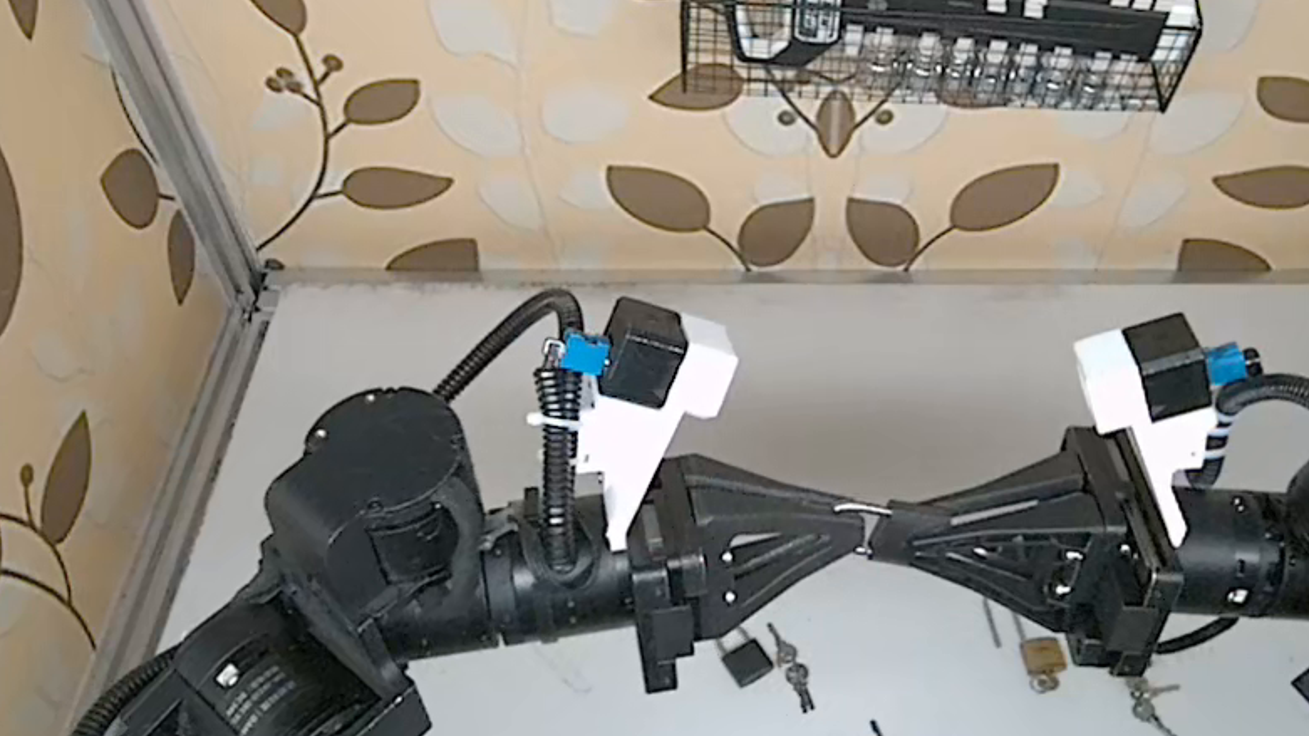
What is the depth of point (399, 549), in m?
0.436
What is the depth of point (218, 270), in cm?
123.7
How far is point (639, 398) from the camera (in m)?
0.462
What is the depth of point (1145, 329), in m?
0.489
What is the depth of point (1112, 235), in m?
1.233
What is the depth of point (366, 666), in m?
0.465
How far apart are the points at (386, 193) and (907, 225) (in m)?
0.511
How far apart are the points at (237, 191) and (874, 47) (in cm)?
67.0
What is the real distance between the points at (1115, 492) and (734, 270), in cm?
78.4
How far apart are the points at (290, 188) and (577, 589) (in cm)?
86.2
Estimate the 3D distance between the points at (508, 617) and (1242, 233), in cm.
97.3
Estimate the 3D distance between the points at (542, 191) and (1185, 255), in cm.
64.8
